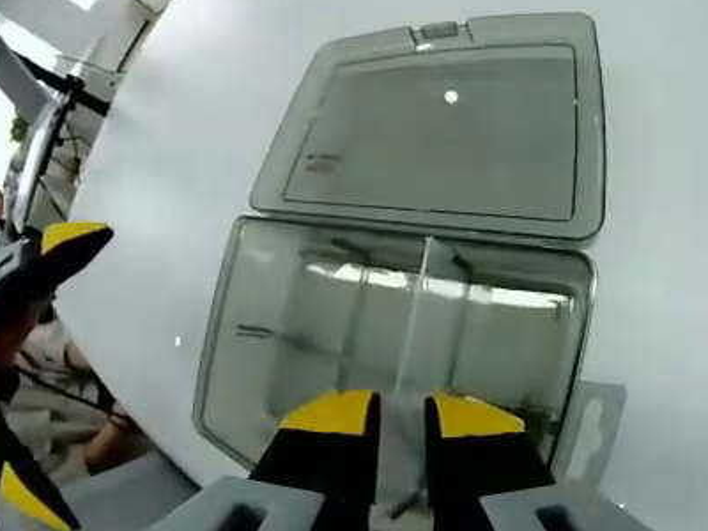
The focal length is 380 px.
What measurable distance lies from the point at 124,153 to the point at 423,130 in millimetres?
466

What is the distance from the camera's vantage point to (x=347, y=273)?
19.2 cm

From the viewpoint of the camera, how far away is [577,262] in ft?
0.32

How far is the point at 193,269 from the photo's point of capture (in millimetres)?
272

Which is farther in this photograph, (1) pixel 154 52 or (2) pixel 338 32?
(1) pixel 154 52

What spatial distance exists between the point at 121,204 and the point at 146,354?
0.690ft

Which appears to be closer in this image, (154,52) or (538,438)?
(538,438)

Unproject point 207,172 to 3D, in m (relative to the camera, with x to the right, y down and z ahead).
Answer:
(-0.125, -0.075, 0.293)

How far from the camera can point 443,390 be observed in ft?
0.49

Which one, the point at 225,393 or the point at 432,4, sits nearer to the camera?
the point at 225,393

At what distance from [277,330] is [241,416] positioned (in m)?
0.05

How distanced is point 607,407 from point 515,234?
64mm

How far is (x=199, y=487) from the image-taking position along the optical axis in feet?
0.78

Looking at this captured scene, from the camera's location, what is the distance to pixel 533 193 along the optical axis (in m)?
0.12

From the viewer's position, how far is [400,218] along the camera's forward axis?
150 millimetres

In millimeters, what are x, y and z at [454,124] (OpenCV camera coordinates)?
(43, -62, 153)

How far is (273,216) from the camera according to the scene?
0.18m

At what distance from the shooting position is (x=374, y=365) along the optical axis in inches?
6.84

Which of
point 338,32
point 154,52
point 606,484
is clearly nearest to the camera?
point 606,484

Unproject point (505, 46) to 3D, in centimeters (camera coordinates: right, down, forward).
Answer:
(7.0, -10.4, 14.7)

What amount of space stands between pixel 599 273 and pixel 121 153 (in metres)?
0.57

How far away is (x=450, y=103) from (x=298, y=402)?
0.17 metres

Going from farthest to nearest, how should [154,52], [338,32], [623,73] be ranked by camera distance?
[154,52] → [338,32] → [623,73]
